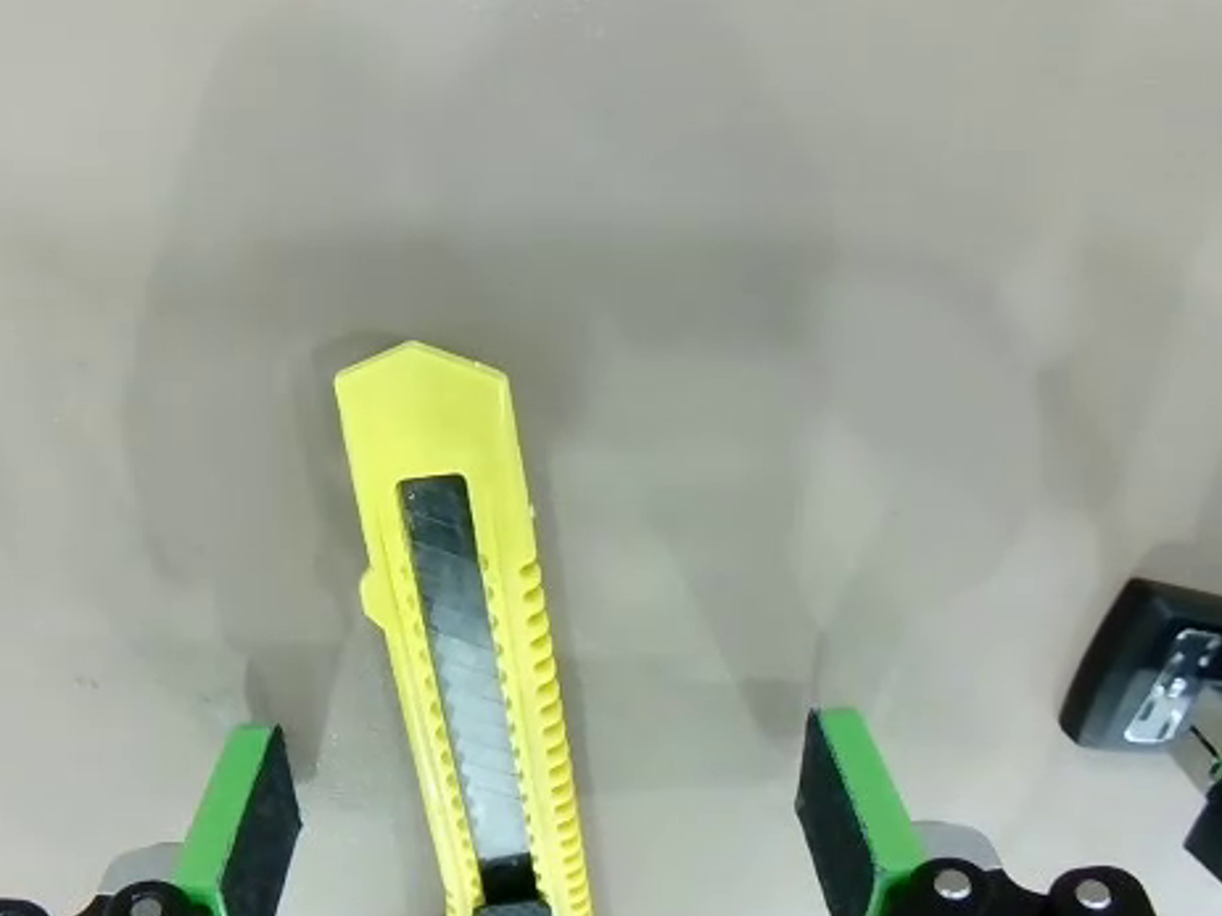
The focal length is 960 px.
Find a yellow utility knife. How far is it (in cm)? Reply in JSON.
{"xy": [452, 589], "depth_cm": 13.5}
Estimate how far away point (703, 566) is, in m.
0.141
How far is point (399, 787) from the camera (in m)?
0.156
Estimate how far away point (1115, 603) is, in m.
0.147
